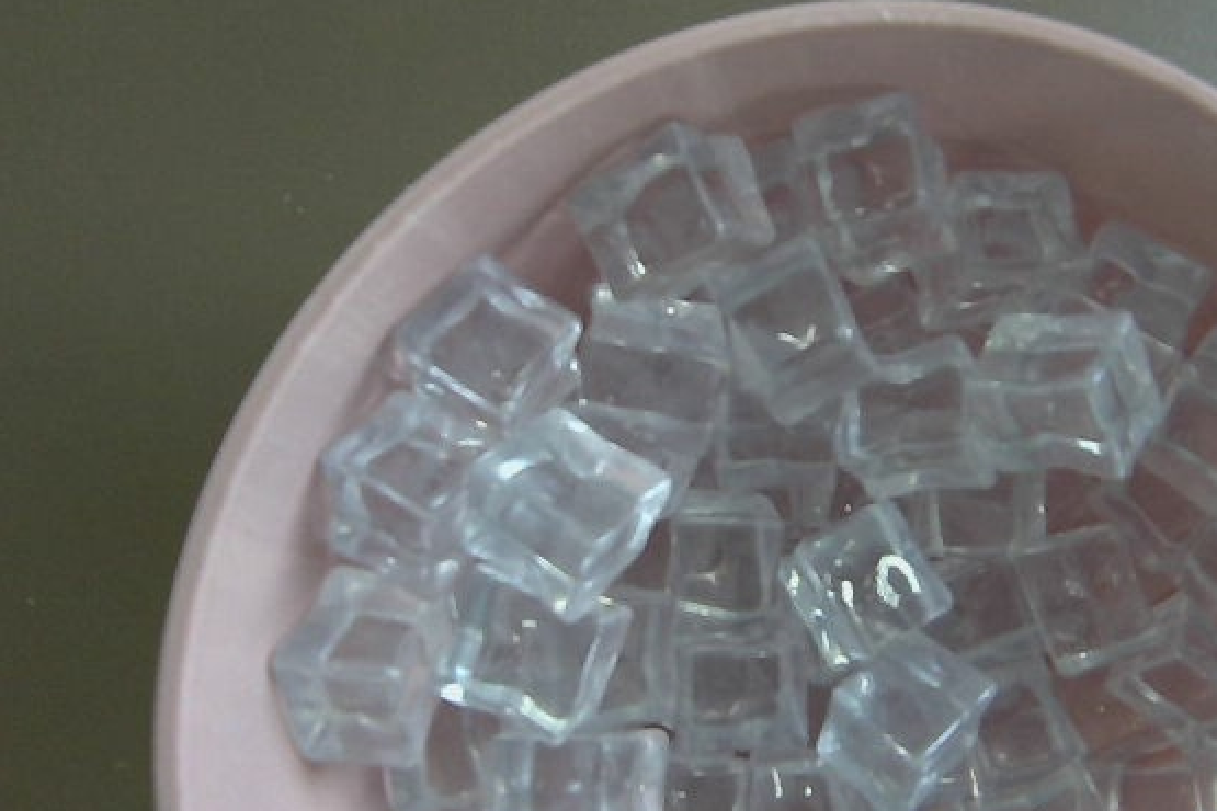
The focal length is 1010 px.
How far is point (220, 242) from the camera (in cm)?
21.6
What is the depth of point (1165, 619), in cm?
18.9
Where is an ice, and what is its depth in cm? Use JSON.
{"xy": [358, 663], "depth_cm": 15.8}
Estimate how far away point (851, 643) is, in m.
0.184
